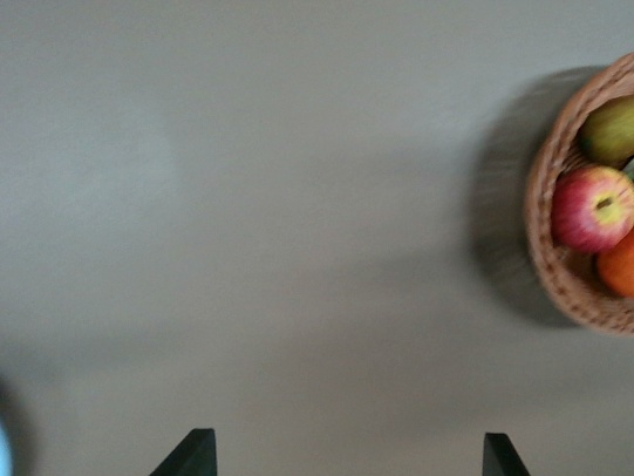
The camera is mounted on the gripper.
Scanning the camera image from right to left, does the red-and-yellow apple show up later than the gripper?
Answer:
no
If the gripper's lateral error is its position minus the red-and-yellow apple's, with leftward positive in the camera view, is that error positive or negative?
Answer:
positive
